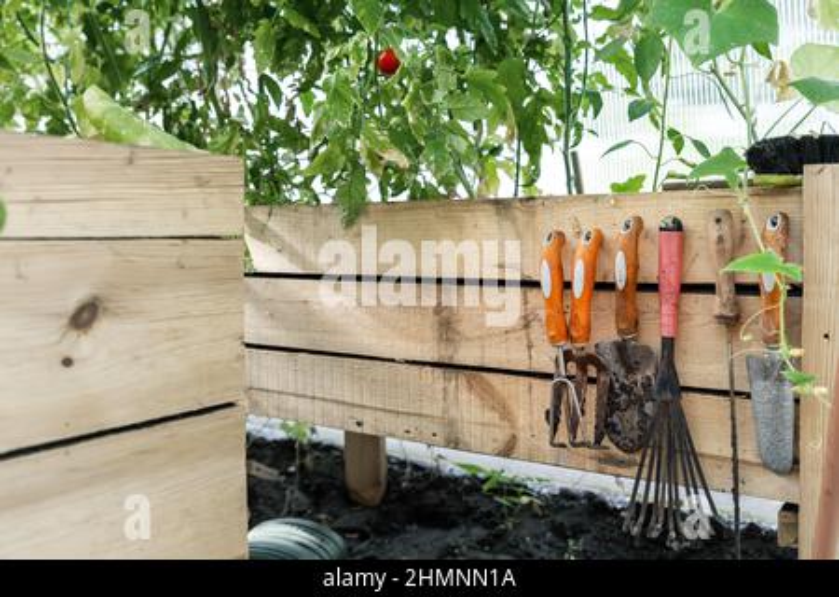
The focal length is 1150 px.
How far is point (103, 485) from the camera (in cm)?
123.4
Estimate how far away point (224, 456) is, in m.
1.33
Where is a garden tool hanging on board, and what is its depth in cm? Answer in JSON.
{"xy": [728, 321], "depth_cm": 139.9}
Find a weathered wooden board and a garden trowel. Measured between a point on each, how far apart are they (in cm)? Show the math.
Weathered wooden board: pixel (498, 226), depth ≈ 159.5 cm
Garden trowel: pixel (772, 364), depth ≈ 135.0 cm
Difference across the image ≈ 35.2 cm
Depth difference = 159.5 - 135.0 = 24.5 cm
Distance = √(difference across the image² + depth difference²) = √(35.2² + 24.5²) = 42.9 cm
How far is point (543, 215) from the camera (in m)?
1.55
